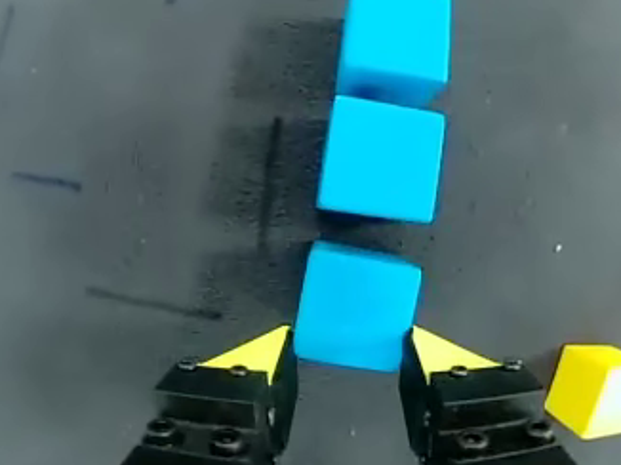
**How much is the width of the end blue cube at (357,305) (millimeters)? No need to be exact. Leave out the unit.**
32

